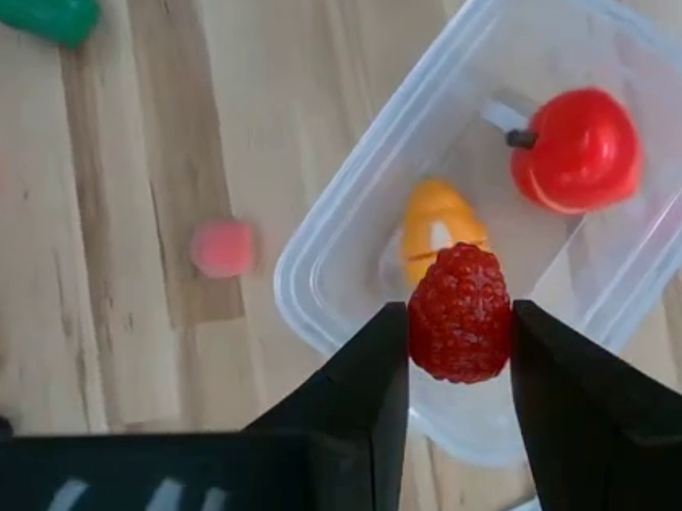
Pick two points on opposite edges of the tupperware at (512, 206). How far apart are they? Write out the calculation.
Real size ≈ 12.3 cm
Opposite edges: (380, 112), (650, 305)
Apparent size = √((650 − 380)² + (305 − 112)²) = 332 px
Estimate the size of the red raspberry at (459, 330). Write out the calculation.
Real size ≈ 2.7 cm
Opposite edges: (459, 244), (459, 382)
Apparent size = 382 − 244 = 138 px
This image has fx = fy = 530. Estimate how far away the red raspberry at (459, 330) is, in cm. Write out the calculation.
Distance from the camera = focal length × real size / apparent size = 530 × 2.7 / 138 = 10.4 cm
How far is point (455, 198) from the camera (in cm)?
26.5
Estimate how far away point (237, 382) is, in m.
0.288
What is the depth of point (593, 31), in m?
0.282
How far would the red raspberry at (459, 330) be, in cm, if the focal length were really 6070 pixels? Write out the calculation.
Distance from the camera = focal length × real size / apparent size = 6070 × 2.7 / 138 = 118.8 cm
